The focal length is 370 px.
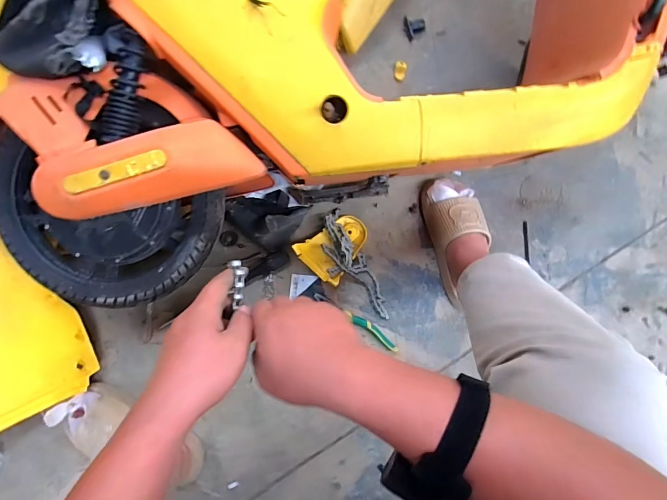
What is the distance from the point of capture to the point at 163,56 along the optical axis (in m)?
0.541

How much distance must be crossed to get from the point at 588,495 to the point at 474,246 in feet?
1.787

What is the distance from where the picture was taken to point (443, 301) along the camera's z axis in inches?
30.62

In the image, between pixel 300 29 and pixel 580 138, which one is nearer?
pixel 300 29

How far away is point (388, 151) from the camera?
57.4cm

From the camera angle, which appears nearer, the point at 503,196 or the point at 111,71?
the point at 111,71

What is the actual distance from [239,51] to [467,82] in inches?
22.02

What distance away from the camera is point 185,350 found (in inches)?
11.93

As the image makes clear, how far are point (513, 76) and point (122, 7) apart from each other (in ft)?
2.568

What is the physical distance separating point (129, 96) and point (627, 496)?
2.278ft

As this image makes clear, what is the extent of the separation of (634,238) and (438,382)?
80.2 cm

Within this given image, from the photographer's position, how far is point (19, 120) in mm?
544

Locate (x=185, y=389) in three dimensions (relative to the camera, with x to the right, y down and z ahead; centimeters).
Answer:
(-11.5, 10.9, 28.5)

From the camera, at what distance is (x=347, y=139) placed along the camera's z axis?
565 mm

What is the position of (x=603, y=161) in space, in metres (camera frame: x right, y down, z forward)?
(0.614, -0.202, 0.833)

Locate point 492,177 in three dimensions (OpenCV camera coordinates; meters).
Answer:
(0.356, -0.163, 0.817)

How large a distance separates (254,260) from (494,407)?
585 millimetres

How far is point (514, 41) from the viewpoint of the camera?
2.823ft

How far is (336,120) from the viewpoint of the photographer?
552 millimetres

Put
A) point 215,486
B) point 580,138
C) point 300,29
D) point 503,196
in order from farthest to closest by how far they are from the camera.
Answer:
point 503,196, point 215,486, point 580,138, point 300,29

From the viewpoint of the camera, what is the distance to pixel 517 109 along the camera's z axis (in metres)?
0.564

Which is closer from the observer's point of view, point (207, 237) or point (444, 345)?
point (207, 237)

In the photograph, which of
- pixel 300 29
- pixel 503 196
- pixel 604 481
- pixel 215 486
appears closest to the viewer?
pixel 604 481
